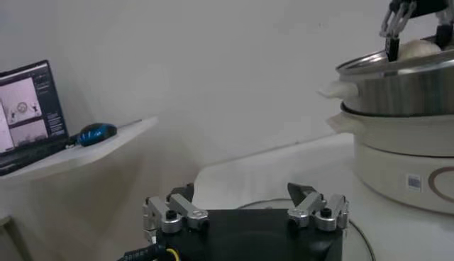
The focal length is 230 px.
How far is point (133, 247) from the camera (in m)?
0.884
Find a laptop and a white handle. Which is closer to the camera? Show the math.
Laptop: at (33, 132), depth ≈ 69.1 cm
White handle: at (342, 90), depth ≈ 36.2 cm
Compare the depths: 36.2 < 69.1
Closer to the camera: white handle
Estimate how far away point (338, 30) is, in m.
0.640
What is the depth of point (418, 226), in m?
0.306
